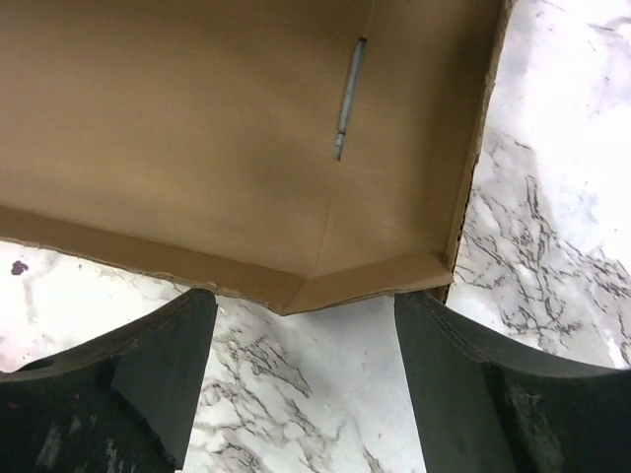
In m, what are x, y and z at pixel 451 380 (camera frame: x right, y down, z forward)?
(0.029, 0.031, 0.085)

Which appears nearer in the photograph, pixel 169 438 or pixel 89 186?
pixel 169 438

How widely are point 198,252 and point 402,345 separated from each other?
110mm

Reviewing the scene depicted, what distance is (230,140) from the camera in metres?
0.189

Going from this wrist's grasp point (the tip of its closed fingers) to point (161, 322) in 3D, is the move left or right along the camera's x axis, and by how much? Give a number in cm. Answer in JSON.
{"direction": "left", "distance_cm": 3.5}

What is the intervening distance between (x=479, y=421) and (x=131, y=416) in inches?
2.79

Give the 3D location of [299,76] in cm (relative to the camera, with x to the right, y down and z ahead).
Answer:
(-0.9, -7.8, 18.5)

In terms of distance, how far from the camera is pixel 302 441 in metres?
0.199

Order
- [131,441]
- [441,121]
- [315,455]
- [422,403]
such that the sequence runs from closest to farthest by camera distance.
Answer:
[131,441], [422,403], [441,121], [315,455]

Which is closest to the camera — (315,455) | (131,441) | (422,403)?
(131,441)

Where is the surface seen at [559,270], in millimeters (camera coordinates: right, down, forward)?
(119, 15, 188)

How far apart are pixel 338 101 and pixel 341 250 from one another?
7.1 centimetres

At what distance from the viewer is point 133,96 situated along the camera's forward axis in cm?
19.3

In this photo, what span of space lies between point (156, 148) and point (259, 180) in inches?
2.17

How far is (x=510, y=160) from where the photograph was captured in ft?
0.619

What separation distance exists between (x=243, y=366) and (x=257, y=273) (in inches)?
2.08

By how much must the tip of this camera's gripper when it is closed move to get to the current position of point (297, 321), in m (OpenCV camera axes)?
(-0.005, 0.023, 0.049)

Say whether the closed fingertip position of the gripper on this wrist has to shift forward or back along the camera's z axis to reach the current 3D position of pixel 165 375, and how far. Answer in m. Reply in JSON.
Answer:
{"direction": "back", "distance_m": 0.049}

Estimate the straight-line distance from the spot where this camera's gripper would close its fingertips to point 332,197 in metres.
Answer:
0.055

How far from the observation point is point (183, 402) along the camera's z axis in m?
0.114

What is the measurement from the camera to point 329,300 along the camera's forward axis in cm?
16.8

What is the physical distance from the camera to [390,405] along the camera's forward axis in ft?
0.642

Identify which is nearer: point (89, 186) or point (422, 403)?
point (422, 403)

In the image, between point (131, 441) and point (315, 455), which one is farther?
point (315, 455)

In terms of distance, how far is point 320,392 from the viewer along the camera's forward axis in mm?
198

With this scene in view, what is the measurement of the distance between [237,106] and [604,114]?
179mm

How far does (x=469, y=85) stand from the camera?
177mm
